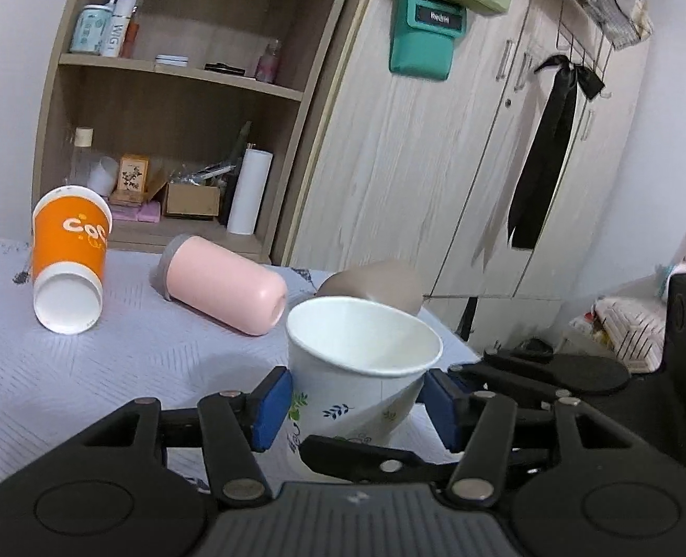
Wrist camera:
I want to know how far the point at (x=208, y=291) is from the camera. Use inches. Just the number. 12.4
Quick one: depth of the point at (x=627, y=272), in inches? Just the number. 43.1
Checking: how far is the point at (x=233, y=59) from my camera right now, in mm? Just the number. 784
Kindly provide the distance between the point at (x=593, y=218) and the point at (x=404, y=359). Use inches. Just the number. 51.7
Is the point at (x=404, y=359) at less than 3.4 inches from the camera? No.
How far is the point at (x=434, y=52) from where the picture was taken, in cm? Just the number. 60.4
